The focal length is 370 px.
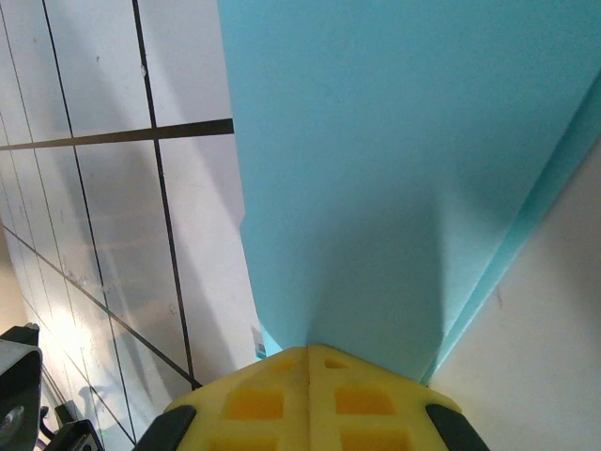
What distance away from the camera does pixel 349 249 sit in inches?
3.09

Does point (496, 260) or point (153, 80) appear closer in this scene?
point (496, 260)

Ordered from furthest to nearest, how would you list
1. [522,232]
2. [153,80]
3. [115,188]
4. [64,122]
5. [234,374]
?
[64,122] → [115,188] → [153,80] → [234,374] → [522,232]

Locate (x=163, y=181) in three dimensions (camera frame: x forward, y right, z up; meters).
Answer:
(0.133, -0.049, 0.017)

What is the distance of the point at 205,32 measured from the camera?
0.317 feet

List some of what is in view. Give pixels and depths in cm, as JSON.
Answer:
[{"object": "paper", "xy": [404, 169], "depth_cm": 6.6}]

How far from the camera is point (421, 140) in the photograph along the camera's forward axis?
6.2 cm

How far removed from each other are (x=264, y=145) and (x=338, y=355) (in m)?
0.052

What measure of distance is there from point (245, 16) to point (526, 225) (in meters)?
0.073

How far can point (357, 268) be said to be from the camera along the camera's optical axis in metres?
0.078

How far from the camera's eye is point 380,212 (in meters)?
0.071

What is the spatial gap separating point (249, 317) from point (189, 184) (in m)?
0.047

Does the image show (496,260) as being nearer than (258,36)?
Yes

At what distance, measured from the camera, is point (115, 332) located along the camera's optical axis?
22.3 cm

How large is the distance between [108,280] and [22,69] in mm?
157

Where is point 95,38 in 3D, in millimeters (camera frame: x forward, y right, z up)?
(147, -82, 77)

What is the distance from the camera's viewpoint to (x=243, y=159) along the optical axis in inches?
3.83

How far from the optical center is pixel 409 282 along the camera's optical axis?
0.070 metres
